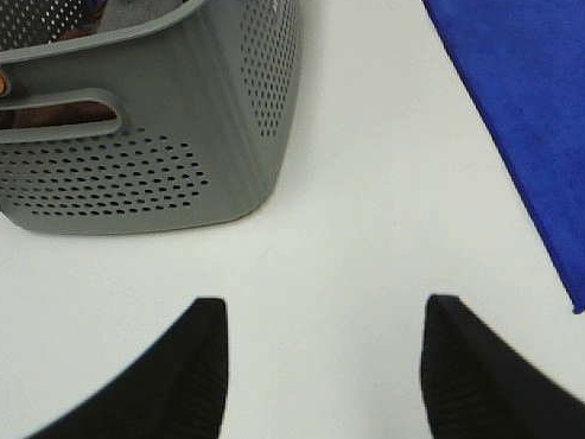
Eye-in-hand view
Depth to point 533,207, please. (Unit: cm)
About 42.5 centimeters from the camera.
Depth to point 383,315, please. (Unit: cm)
About 40.2 centimeters from the camera.
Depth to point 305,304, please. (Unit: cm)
About 42.0 centimeters from the camera.
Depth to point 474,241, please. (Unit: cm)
About 42.0 centimeters from the camera.
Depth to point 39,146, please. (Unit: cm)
About 40.4 centimeters from the camera.
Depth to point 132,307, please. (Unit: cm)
About 45.1 centimeters from the camera.
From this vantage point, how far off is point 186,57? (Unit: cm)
Approximately 34.0 centimeters.
